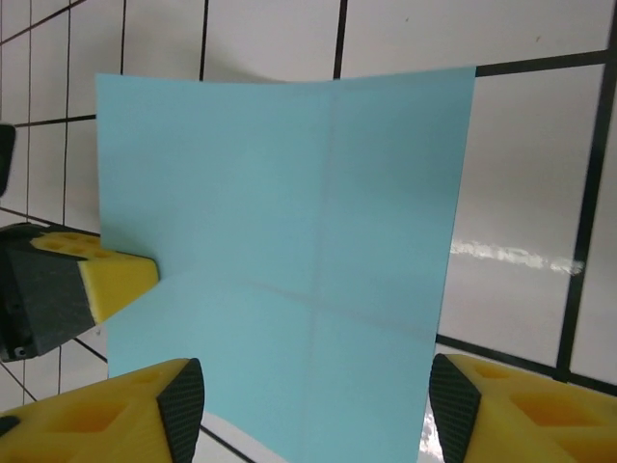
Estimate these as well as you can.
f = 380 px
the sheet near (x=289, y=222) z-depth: 190 mm
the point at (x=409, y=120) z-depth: 151 mm
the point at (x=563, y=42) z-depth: 120 mm
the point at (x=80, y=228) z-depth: 339 mm
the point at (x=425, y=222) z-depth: 148 mm
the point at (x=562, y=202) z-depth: 121 mm
